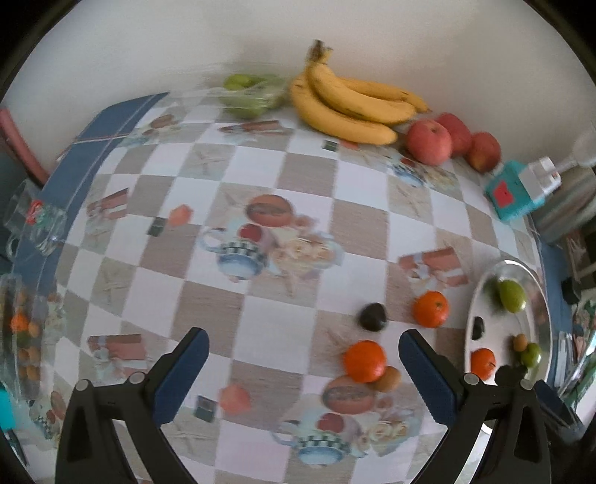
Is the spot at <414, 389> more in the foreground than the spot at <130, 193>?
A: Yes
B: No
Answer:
A
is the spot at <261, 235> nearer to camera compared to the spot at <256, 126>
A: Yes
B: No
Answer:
A
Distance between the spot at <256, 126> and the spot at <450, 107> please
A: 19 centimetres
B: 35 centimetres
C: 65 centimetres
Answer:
B
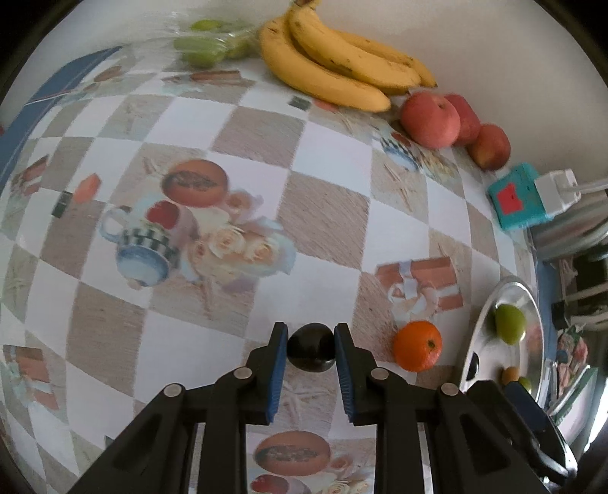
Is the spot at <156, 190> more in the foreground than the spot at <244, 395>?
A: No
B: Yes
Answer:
A
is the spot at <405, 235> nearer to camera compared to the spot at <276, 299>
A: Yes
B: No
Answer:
B
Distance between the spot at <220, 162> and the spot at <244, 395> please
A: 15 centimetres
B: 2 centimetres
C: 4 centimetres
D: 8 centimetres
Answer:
A
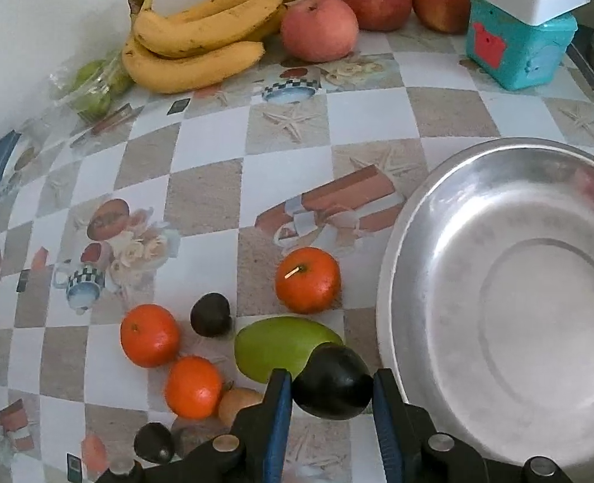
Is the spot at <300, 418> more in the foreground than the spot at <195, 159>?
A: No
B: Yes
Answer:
B
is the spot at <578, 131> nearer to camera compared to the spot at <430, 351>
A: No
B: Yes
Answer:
A
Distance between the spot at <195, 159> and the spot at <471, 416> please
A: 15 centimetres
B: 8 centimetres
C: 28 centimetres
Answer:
C
